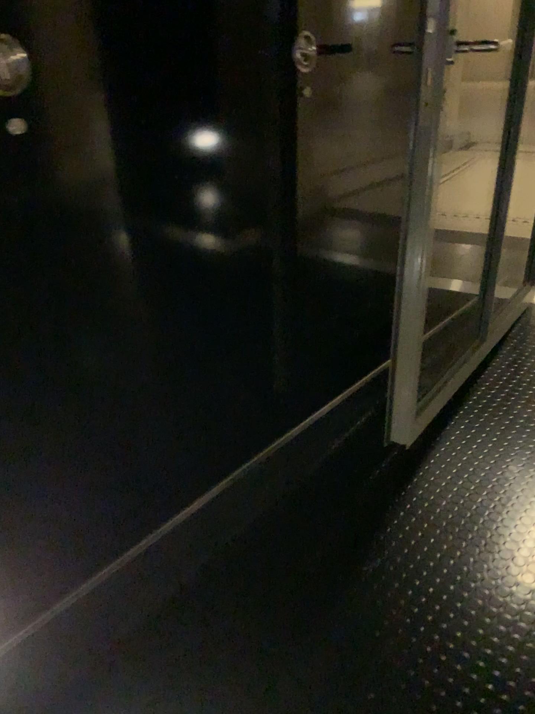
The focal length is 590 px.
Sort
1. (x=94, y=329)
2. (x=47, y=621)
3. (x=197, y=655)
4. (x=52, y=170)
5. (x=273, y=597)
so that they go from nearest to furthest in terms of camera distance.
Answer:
(x=52, y=170) < (x=94, y=329) < (x=47, y=621) < (x=197, y=655) < (x=273, y=597)

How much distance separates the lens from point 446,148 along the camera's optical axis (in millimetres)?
1522

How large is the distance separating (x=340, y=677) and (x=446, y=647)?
0.24 meters

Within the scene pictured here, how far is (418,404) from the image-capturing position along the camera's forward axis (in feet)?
6.05

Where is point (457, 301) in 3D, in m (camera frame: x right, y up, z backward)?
(0.70, 0.18, -2.16)

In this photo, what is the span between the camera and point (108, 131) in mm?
970

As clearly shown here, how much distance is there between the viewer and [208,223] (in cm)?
121

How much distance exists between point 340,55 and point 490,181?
2.60 feet

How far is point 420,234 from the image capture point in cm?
151

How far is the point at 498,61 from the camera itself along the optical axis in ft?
5.74

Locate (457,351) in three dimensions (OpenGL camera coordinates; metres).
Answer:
(0.68, -0.01, -2.10)

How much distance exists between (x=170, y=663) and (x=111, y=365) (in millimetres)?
684

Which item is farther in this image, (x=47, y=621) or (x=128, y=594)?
(x=128, y=594)

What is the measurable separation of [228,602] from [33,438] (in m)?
0.67

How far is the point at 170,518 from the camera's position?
1.38 meters

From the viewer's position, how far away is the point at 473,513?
5.25ft

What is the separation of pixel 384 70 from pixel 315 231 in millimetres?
447

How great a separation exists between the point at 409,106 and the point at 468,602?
4.22ft

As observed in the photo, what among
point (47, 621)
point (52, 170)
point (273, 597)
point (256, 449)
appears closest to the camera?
point (52, 170)

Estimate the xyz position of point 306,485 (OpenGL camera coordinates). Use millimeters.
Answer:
(119, -403, -1747)

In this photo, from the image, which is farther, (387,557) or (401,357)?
(401,357)

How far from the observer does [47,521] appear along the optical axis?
3.61 ft
